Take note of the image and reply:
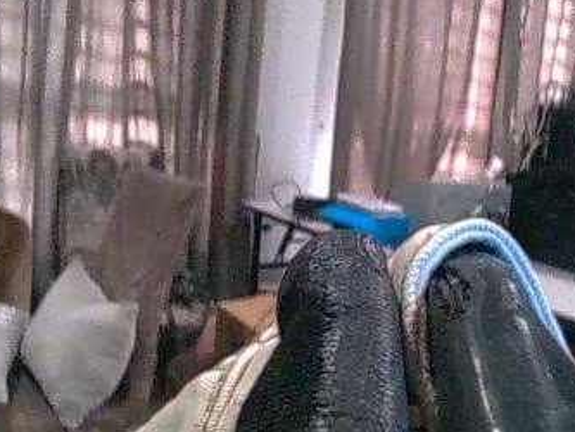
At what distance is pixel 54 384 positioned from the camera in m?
1.22

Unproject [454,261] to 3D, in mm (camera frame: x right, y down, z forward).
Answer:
(20, 5, 83)

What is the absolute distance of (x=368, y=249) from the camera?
0.276 ft

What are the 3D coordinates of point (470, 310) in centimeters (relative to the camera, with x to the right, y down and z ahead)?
(2.0, 1.0, 7.3)

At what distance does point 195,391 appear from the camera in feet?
0.39

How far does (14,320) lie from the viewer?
133.6 cm

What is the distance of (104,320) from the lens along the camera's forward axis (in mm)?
1257

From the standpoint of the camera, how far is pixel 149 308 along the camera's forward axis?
132.1 centimetres

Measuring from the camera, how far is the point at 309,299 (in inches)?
2.93

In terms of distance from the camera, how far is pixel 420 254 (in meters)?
0.09

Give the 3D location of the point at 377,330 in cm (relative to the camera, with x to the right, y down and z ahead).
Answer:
(0.9, 1.1, 7.0)

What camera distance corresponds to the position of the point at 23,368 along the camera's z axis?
1.32 metres
